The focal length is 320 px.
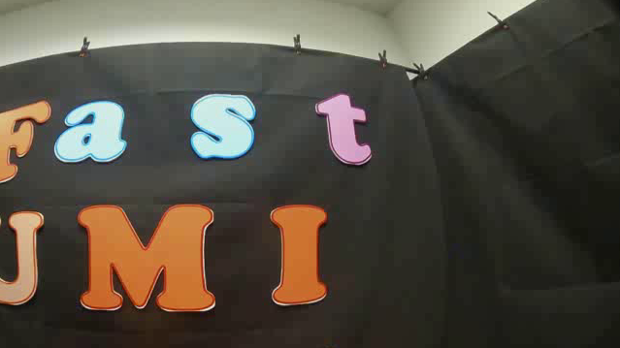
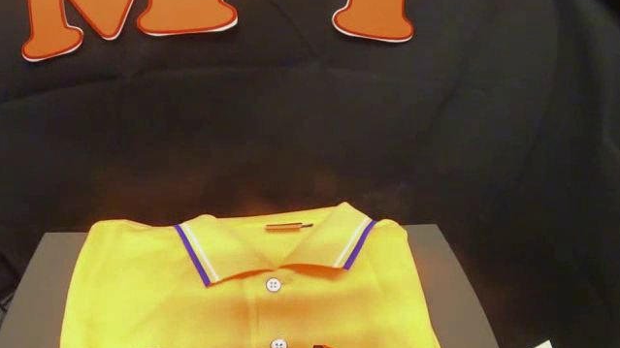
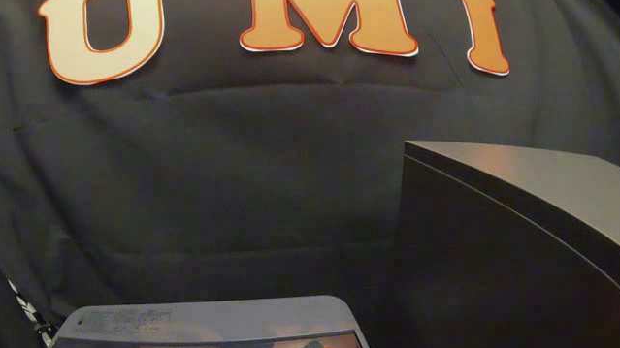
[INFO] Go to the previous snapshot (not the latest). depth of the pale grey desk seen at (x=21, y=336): 0.129 m.
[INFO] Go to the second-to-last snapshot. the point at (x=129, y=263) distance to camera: 0.215 m.
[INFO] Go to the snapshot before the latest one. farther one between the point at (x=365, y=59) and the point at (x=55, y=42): The point at (x=365, y=59).
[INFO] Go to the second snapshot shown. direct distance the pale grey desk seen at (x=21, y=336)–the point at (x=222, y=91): 0.528 m.
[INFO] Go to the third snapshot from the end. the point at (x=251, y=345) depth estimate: 0.756 m.
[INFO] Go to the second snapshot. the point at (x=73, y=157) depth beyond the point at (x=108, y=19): 0.127 m.
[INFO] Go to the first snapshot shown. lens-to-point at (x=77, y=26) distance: 1.088 m.
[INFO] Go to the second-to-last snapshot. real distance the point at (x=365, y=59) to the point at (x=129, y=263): 0.570 m.
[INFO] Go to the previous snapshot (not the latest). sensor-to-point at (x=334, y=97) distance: 0.621 m.
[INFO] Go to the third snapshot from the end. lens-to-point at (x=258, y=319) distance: 0.793 m.
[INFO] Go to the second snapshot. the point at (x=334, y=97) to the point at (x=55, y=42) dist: 0.543 m.
